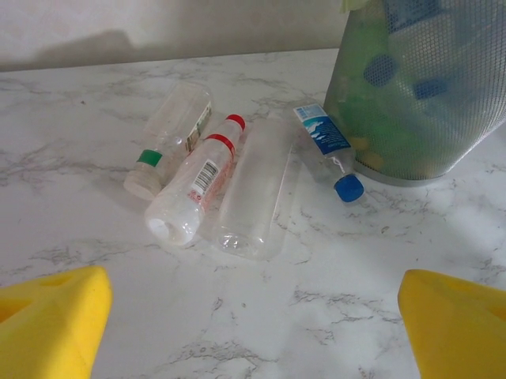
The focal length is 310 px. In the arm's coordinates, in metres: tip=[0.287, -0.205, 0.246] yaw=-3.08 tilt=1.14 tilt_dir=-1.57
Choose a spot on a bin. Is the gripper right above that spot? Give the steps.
Bin: at (427, 103)
Going straight down, the gripper lands at: (222, 366)
Gap right in the picture ≈ 0.193 m
Gap up in the picture ≈ 0.233 m
Picture right, in the arm's axes = (cos(yaw), sin(yaw)) = (cos(-3.08), sin(-3.08)) = (-0.998, -0.062)
Picture up, in the arm's axes = (-sin(yaw), cos(yaw)) = (0.062, -0.998)
Move = gap right * picture right + gap up * picture up = 0.193 * (-0.998, -0.062) + 0.233 * (0.062, -0.998) = (-0.178, -0.245) m
Goal = tip + move = (0.287, -0.205) + (-0.178, -0.245) = (0.109, -0.450) m
Length of the move = sqrt((-0.178)^2 + (-0.245)^2) = 0.303 m
Lined up (within 0.02 m)? 0.303 >= 0.02, so no
